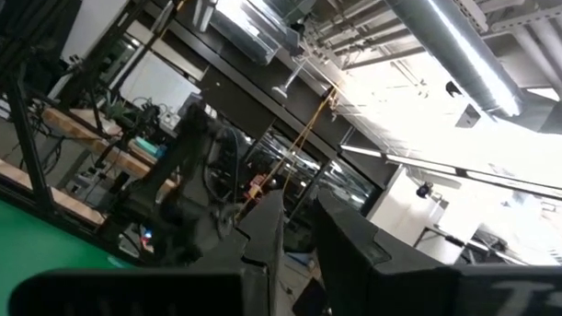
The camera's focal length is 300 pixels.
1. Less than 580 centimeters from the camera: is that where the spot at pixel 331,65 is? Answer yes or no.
yes
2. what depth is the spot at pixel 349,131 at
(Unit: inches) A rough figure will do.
~202 inches
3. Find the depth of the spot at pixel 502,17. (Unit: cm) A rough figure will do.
~219 centimeters
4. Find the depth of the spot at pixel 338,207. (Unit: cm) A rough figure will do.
~9 centimeters
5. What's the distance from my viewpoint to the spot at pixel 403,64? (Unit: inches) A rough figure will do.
~132 inches
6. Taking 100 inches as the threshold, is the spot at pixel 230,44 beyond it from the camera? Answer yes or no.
yes
